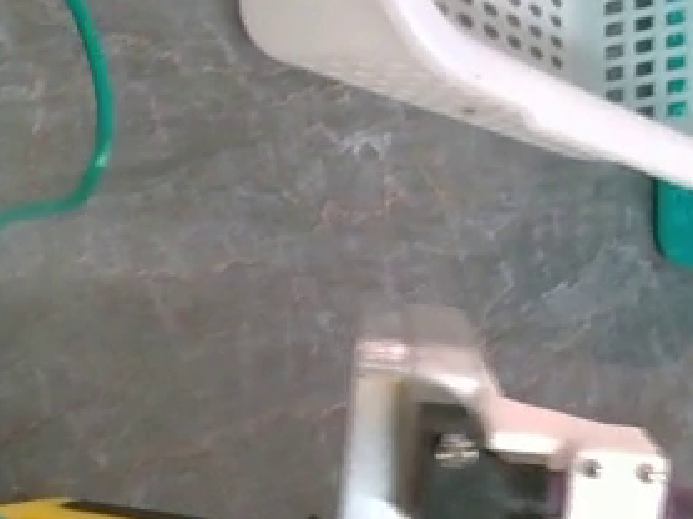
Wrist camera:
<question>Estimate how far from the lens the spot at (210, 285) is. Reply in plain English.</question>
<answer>The camera sees the spot at (210, 285) at a depth of 31.4 centimetres.</answer>
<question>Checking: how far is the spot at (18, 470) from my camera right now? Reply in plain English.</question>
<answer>The spot at (18, 470) appears at a camera distance of 26.3 centimetres.</answer>
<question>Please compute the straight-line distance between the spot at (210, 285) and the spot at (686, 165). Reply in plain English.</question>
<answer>As the crow flies, the spot at (210, 285) to the spot at (686, 165) is 15.8 centimetres.</answer>
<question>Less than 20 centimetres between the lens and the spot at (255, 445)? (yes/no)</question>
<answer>No</answer>
